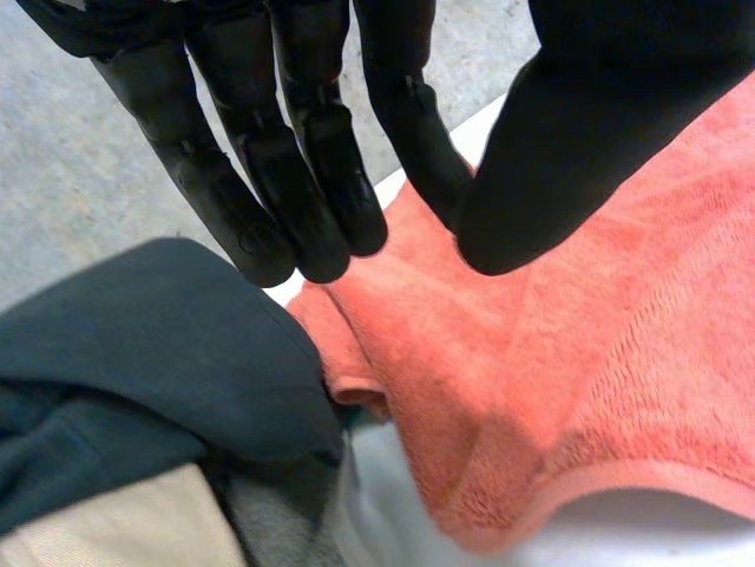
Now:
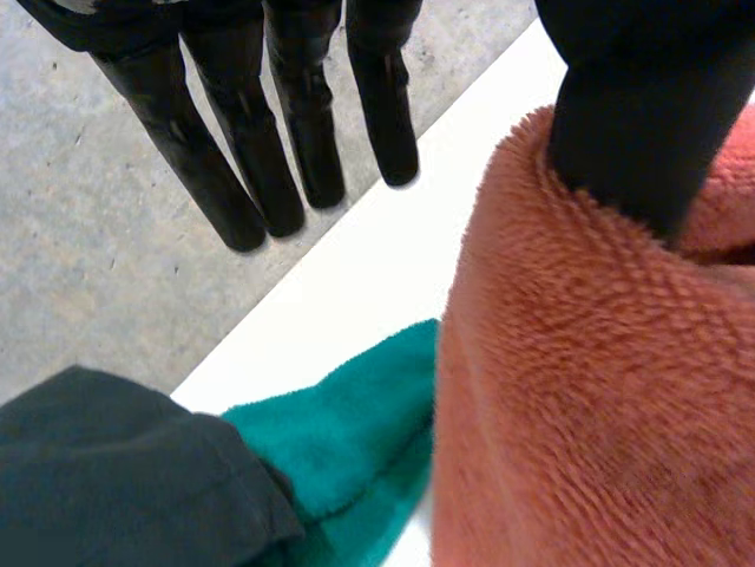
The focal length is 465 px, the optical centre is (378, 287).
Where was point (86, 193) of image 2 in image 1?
[112, 150]
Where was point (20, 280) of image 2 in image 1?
[36, 217]
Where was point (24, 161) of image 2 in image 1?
[63, 112]
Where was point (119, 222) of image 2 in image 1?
[135, 182]
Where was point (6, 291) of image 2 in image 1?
[21, 224]
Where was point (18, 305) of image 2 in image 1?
[28, 239]
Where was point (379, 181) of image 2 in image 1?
[371, 190]
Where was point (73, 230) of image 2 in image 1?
[93, 182]
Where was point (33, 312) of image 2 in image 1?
[41, 248]
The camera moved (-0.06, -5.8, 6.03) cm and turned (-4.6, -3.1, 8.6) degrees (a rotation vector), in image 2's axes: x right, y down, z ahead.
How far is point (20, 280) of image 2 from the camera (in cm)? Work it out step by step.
In image 1: (36, 217)
Lens distortion: small
Corrected for the turn = (36, 217) rotated by (4.6, 3.1, -8.6) degrees = (61, 231)
Disparity in y = 231 - 280 = -49 px
Pixels from centre = 231 - 287 = -56 px
Depth = (focal length × move down - pixels from centre × move ahead) / disparity = (465 × (-5.8) - (-56) × 6.03) / (-49) = (-2697 - (-337.68)) / (-49) = -2359.32 / (-49) = 48.1 cm
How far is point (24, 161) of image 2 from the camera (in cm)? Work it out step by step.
In image 1: (63, 112)
Lens distortion: small
Corrected for the turn = (63, 112) rotated by (4.6, 3.1, -8.6) degrees = (65, 123)
Disparity in x = 65 - 24 = 41 px
Pixels from centre = 65 - 378 = -313 px
Depth = (focal length × move right - pixels from centre × move ahead) / disparity = (465 × (-0.06) - (-313) × 6.03) / 41 = (-27.9 - (-1887.39)) / 41 = 1859.49 / 41 = 45.4 cm
